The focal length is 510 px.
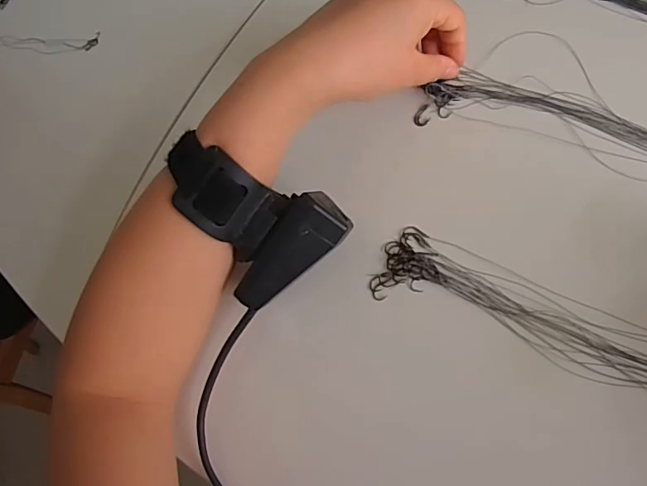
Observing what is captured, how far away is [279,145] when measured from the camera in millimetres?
242

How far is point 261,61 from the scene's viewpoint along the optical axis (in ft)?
0.777

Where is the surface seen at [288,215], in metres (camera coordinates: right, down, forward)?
(-0.018, -0.014, 0.259)

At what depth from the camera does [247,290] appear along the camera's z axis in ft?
0.886

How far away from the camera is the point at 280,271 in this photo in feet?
0.871

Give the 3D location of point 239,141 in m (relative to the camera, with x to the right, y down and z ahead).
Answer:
(-0.041, -0.047, 0.237)

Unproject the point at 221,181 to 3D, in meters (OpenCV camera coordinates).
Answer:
(-0.049, -0.028, 0.237)

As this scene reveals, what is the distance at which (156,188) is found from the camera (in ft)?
0.822

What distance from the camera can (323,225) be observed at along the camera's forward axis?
0.258 m

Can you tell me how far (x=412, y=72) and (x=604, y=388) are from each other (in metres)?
0.199

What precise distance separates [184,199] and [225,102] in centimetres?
4.9

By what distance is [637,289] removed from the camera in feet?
0.766

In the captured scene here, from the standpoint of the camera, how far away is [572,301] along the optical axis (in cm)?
24.4

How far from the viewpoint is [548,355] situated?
9.42 inches
